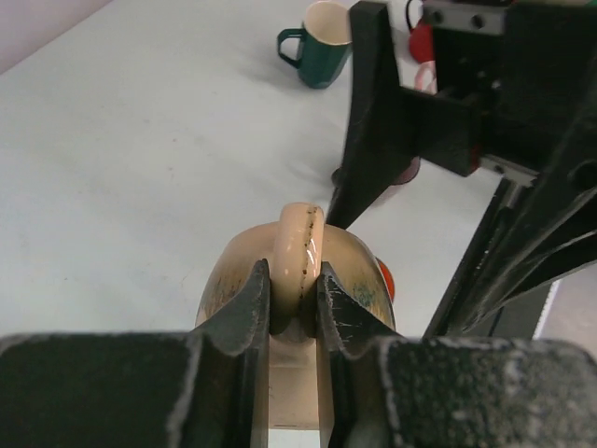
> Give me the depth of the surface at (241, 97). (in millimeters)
Looks like 578 mm.
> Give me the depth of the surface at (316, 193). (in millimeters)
Looks like 548 mm.
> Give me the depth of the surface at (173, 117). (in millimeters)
Looks like 543 mm.
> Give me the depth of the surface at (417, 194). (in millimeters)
Looks like 584 mm.
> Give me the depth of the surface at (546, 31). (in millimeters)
Looks like 131 mm.
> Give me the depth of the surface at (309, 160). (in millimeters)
Looks like 564 mm.
